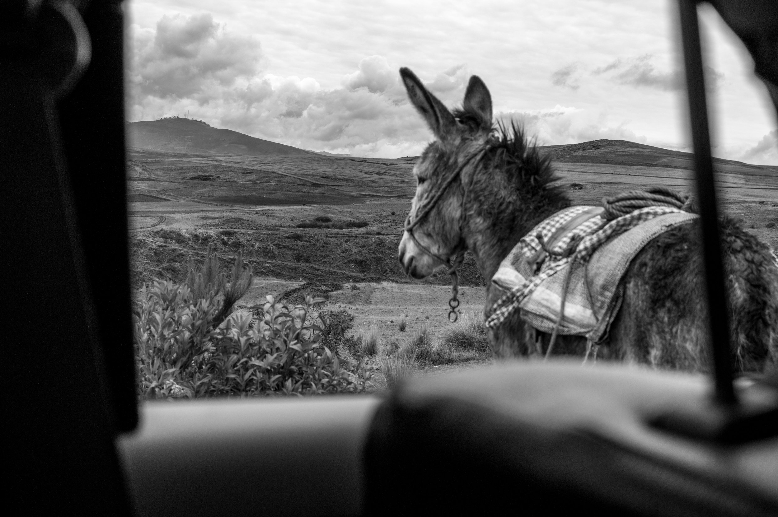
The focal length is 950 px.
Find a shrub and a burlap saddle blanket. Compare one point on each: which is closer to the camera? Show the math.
Shrub: pixel (232, 342), depth ≈ 376.5 cm
Burlap saddle blanket: pixel (576, 265), depth ≈ 280.3 cm
Compare the depths: 280.3 < 376.5
Closer to the camera: burlap saddle blanket
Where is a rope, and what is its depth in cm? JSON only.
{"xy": [644, 201], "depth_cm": 283.2}
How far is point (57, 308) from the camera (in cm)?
144.2
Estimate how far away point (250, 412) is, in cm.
183.4
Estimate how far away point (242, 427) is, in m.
1.808
